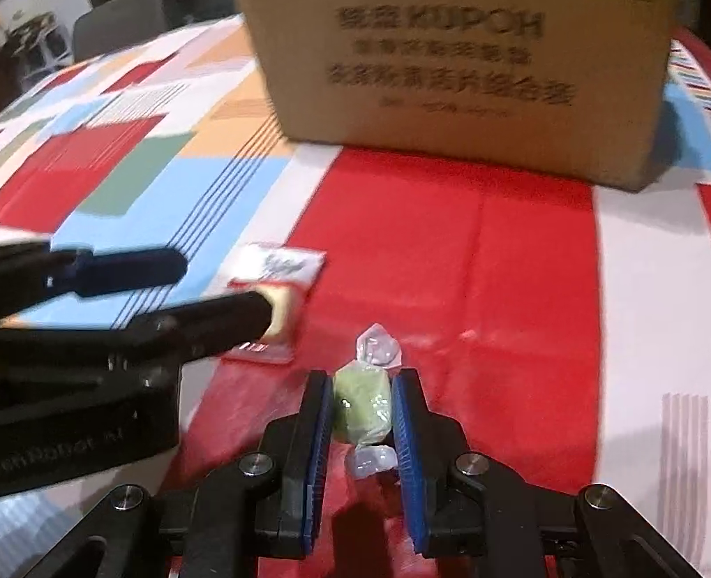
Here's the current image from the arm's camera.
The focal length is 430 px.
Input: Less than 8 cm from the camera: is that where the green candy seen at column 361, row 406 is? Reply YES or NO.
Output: NO
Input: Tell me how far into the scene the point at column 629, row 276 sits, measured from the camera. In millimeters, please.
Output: I'd say 169 mm.
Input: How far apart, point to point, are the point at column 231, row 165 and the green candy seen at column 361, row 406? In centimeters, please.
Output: roughly 21.9 cm
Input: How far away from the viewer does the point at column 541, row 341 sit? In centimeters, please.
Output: The point at column 541, row 341 sits about 16.2 cm away.
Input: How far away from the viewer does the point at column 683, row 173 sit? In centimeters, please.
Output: Estimated at 20.2 cm.
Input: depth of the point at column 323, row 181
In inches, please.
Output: Maybe 9.9 in.
